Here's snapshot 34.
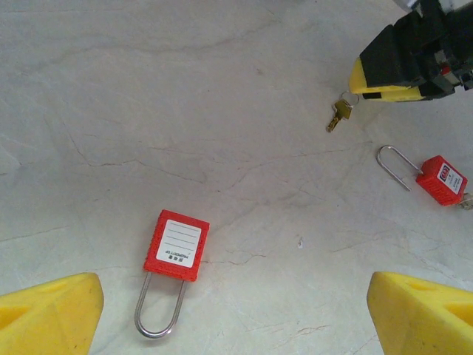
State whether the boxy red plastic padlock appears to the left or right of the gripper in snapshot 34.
Right.
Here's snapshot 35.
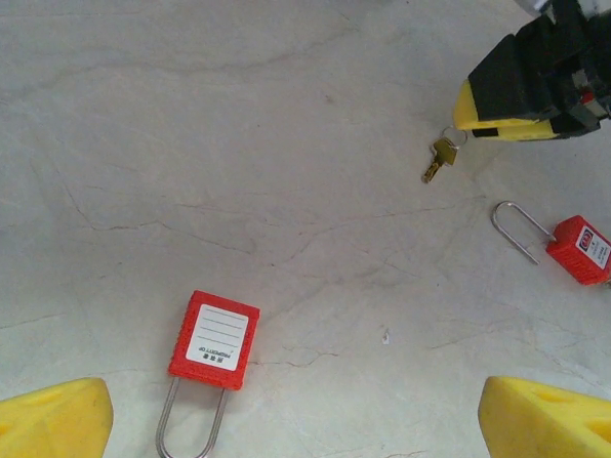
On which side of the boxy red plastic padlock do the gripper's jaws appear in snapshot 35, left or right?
Left.
